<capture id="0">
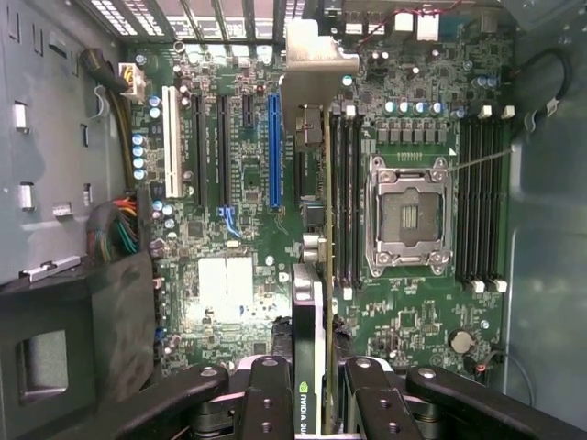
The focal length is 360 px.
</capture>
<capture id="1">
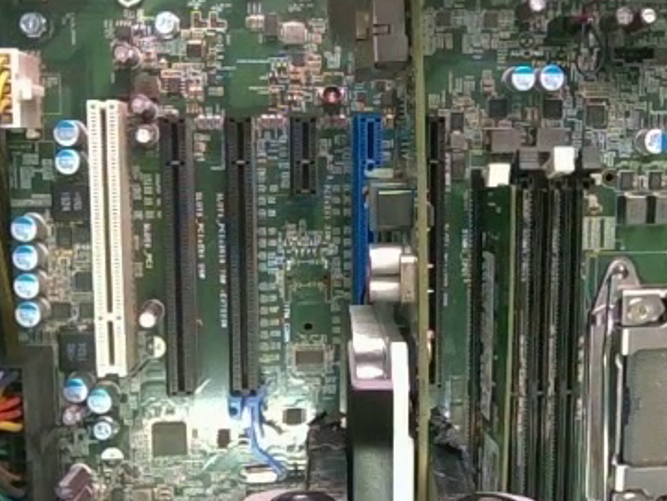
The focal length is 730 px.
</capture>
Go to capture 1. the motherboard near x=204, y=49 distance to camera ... 231 millimetres
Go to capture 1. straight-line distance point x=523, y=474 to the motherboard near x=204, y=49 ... 180 millimetres
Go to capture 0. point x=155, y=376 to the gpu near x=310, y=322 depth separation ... 165 millimetres
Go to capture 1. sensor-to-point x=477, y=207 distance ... 240 millimetres
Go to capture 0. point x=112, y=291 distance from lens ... 212 millimetres
